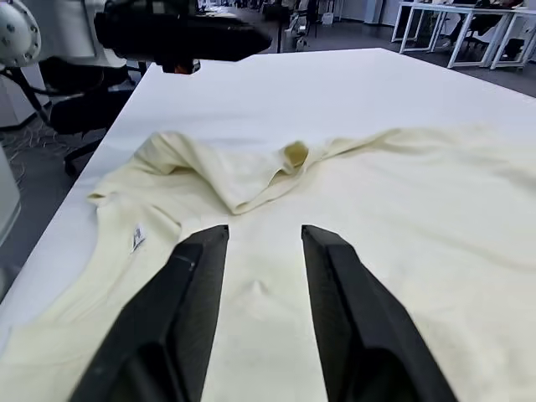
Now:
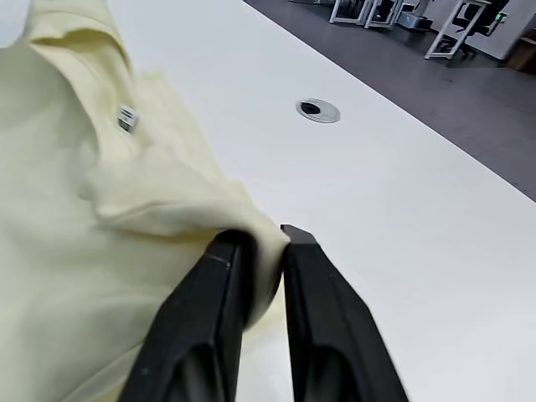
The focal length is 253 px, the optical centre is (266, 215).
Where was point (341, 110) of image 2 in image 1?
out of view
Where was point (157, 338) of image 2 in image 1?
on the gripper
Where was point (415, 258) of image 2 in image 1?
out of view
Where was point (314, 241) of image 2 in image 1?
on the gripper
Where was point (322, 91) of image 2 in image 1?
out of view
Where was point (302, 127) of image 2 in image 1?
out of view
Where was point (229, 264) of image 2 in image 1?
on the gripper
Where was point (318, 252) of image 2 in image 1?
on the gripper
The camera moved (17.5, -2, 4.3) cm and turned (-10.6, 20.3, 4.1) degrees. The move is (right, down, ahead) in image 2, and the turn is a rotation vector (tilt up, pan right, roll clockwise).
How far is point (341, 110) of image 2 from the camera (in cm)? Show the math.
Match in image 1: out of view, so can't triangulate
Depth by eye ~ 35.1 cm
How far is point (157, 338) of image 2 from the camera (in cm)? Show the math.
Match in image 1: it moves with the camera, so can't triangulate
Depth by eye ~ 6.4 cm
